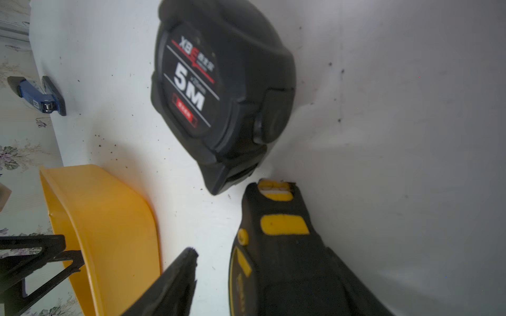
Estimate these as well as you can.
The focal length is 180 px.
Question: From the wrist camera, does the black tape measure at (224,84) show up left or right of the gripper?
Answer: left

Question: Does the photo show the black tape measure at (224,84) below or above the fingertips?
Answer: above

